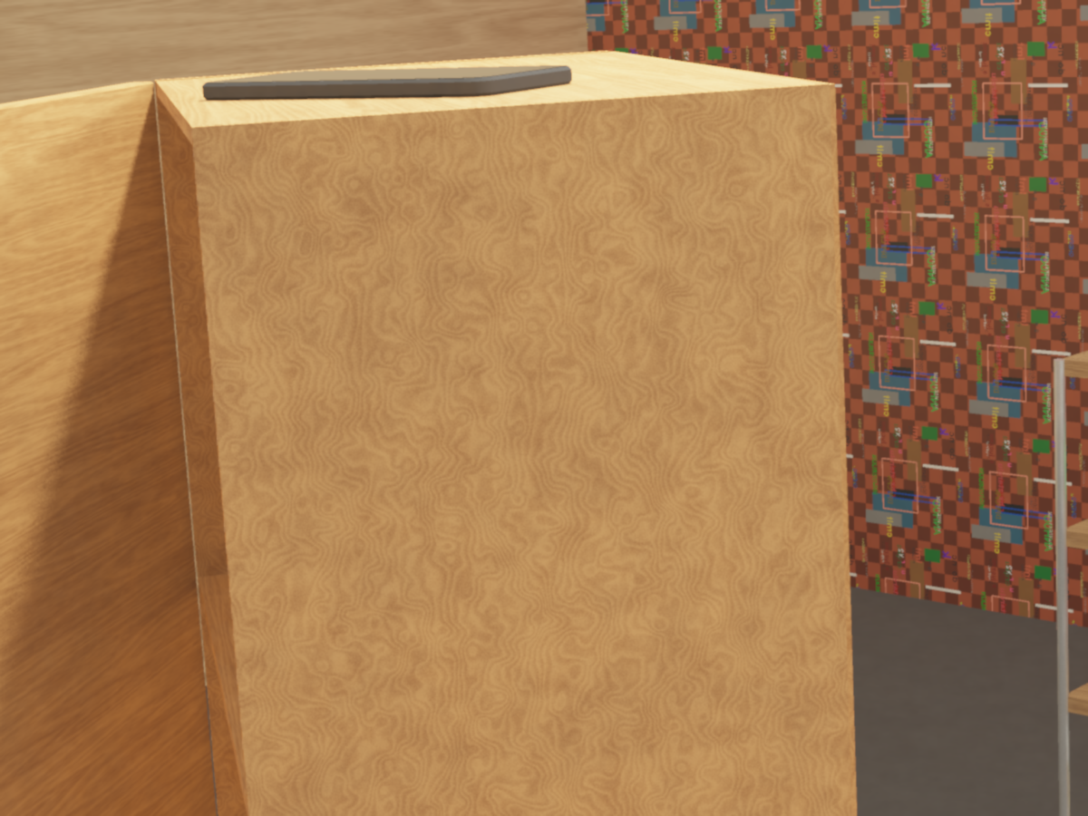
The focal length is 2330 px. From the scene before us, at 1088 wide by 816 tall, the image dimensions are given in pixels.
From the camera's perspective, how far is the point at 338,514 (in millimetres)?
926

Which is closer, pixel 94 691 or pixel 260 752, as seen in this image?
pixel 260 752

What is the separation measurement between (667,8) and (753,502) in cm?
392.6

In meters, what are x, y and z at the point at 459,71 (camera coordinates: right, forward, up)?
(-0.038, 1.038, 0.150)

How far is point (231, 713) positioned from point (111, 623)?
0.162 meters

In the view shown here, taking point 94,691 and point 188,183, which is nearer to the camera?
point 94,691

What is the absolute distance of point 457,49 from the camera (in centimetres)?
466.1

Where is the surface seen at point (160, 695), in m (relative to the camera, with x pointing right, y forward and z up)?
(-0.210, 1.276, -0.157)

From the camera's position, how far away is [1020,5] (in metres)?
4.241

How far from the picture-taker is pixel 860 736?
3.859 m

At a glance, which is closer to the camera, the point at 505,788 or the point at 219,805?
the point at 505,788

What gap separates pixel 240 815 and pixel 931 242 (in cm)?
328.7

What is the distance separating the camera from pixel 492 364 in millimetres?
927

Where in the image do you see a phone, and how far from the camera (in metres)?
(389, 83), 1.002 metres

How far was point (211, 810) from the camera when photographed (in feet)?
4.415

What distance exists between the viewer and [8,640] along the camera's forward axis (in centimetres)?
110.8

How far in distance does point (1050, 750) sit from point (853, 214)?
125.7 centimetres

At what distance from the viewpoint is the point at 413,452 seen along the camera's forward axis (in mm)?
928
